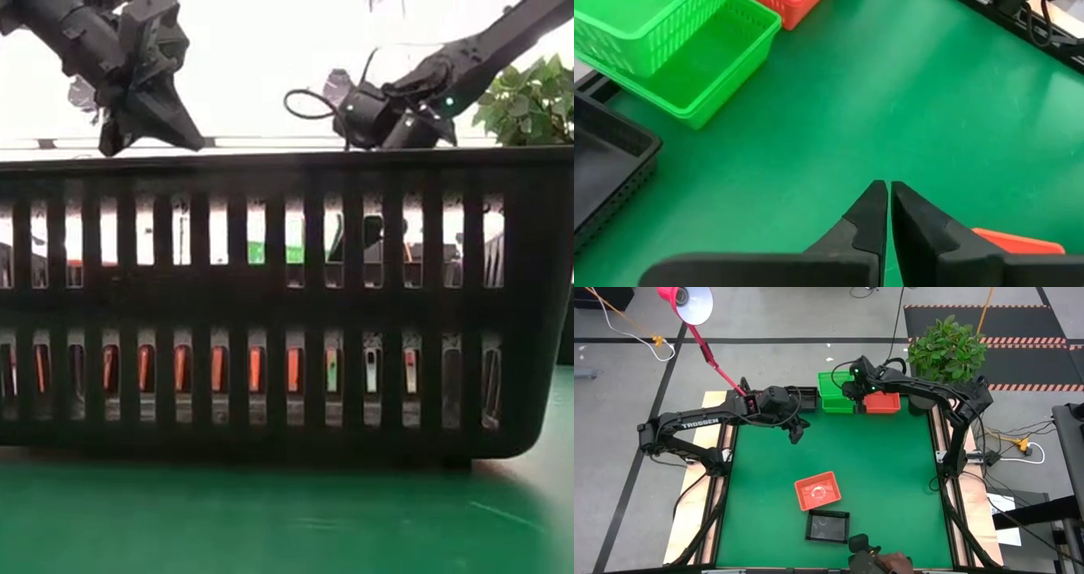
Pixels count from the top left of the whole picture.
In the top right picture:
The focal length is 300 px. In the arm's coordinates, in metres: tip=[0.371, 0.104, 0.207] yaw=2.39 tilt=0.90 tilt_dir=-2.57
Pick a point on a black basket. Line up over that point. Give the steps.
Black basket: at (603, 177)
Where the gripper would land: (808, 269)
Gap right in the picture ≈ -0.189 m
Gap up in the picture ≈ 0.067 m
Picture right, in the arm's axes = (cos(yaw), sin(yaw)) = (cos(2.39), sin(2.39)) = (-0.731, 0.683)
Picture up, in the arm's axes = (-sin(yaw), cos(yaw)) = (-0.683, -0.731)
Move = gap right * picture right + gap up * picture up = -0.189 * (-0.731, 0.683) + 0.067 * (-0.683, -0.731) = (0.092, -0.178) m
New position = tip + move = (0.371, 0.104) + (0.092, -0.178) = (0.463, -0.074) m
Distance to move = sqrt(0.092^2 + (-0.178)^2) = 0.200 m
Lined up before moving (within 0.02 m)? 0.200 >= 0.02, so no
